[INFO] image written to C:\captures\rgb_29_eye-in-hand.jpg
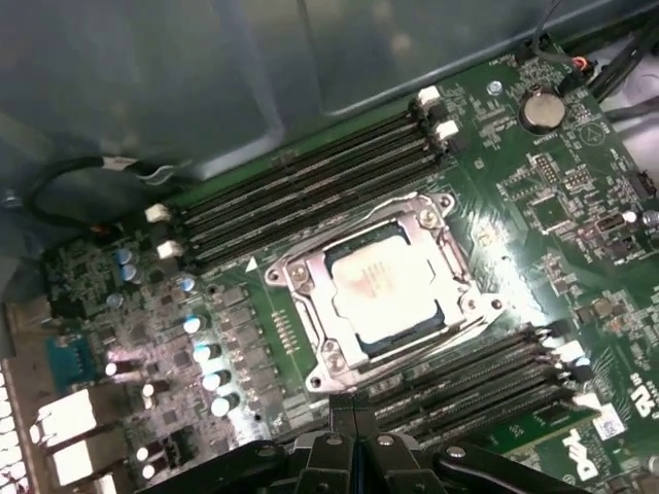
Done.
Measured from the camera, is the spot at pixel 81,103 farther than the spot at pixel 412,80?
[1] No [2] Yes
[1]
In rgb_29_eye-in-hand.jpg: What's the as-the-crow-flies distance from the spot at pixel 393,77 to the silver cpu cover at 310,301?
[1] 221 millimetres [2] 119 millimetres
[2]
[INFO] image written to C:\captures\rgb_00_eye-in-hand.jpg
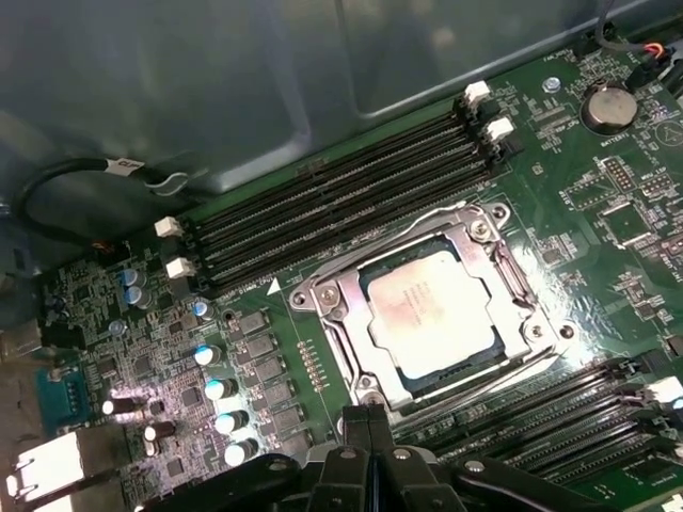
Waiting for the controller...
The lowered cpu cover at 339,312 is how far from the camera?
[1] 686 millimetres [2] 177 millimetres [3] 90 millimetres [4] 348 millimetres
[2]
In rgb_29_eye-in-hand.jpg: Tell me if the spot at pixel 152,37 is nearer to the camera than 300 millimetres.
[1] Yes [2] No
[1]
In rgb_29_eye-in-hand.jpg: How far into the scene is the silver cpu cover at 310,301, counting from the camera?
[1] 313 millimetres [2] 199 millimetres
[2]
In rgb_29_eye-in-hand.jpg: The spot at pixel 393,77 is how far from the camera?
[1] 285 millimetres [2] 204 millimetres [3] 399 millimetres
[2]
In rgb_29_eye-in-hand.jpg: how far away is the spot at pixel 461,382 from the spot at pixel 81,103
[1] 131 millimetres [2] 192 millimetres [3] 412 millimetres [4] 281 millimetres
[2]
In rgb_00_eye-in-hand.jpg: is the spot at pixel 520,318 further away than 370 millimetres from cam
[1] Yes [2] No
[2]
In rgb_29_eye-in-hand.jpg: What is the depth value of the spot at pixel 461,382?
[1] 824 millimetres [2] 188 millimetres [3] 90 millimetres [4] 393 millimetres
[2]
